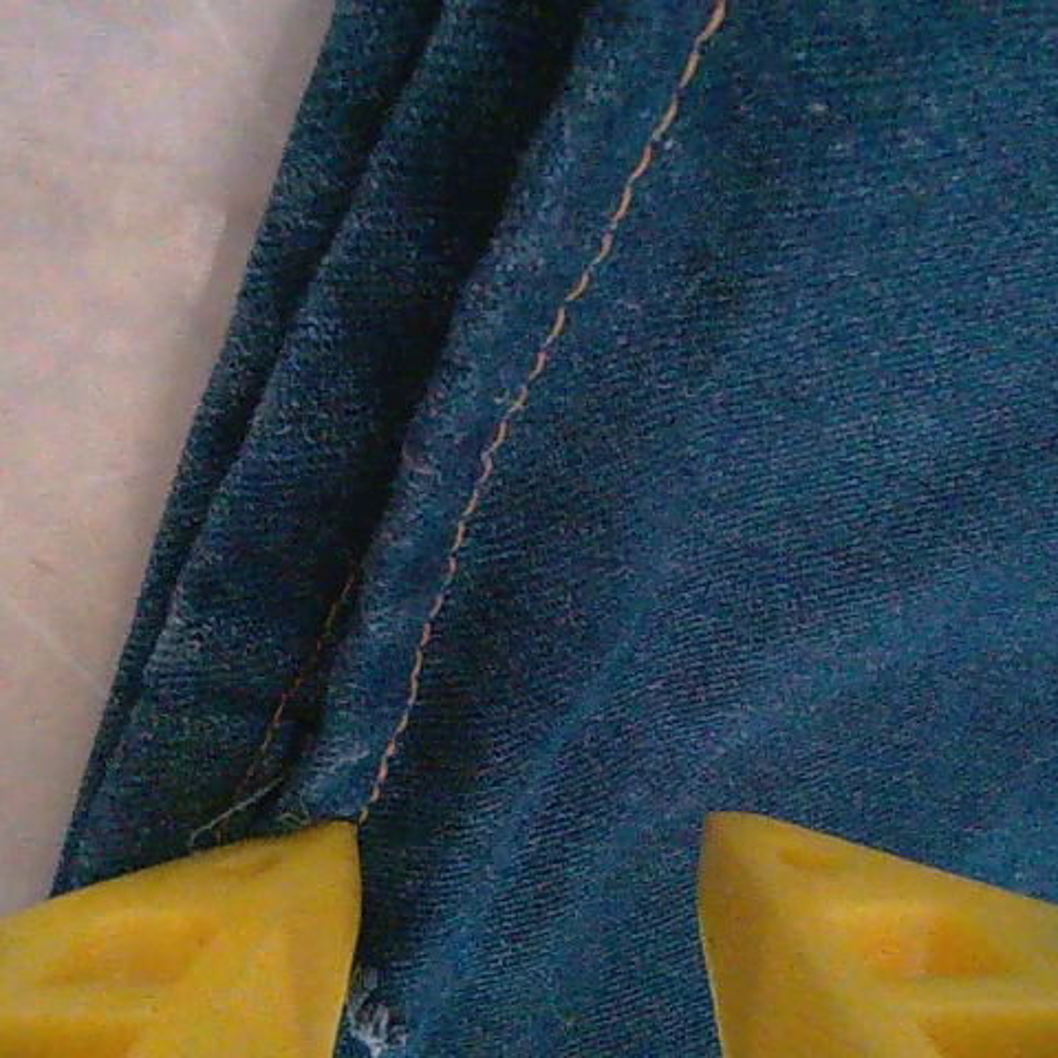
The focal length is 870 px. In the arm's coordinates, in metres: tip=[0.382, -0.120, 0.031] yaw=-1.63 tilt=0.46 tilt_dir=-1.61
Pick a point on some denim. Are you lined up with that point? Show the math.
Denim: pixel (717, 413)
Where the gripper would land: (517, 849)
Offset right in the picture: about 0.022 m
Offset up in the picture: about 0.046 m
Picture right, in the arm's axes = (cos(yaw), sin(yaw)) = (cos(-1.63), sin(-1.63)) = (-0.059, -0.998)
Picture up, in the arm's axes = (-sin(yaw), cos(yaw)) = (0.998, -0.059)
Move = offset right * picture right + offset up * picture up = 0.022 * (-0.059, -0.998) + 0.046 * (0.998, -0.059) = (0.045, -0.025) m
New position = tip + move = (0.382, -0.120) + (0.045, -0.025) = (0.427, -0.145) m
Distance to move = sqrt(0.045^2 + (-0.025)^2) = 0.051 m
Lined up (within 0.02 m)? 0.051 >= 0.02, so no
